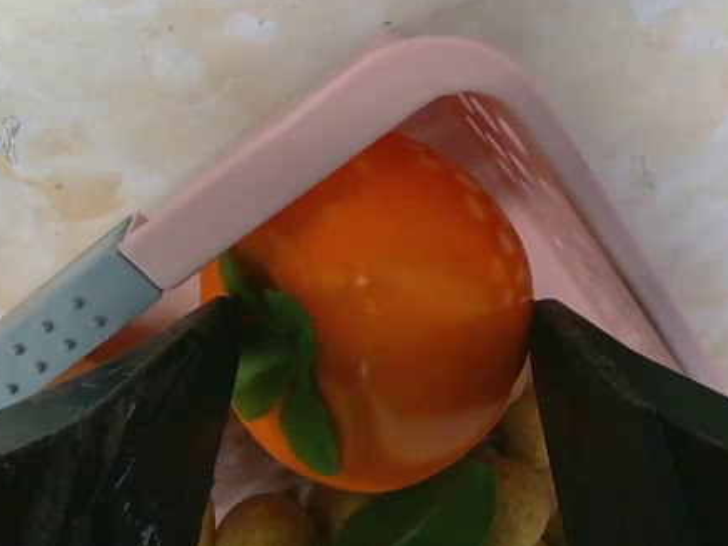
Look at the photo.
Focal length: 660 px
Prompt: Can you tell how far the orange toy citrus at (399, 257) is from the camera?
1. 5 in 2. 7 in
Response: 1

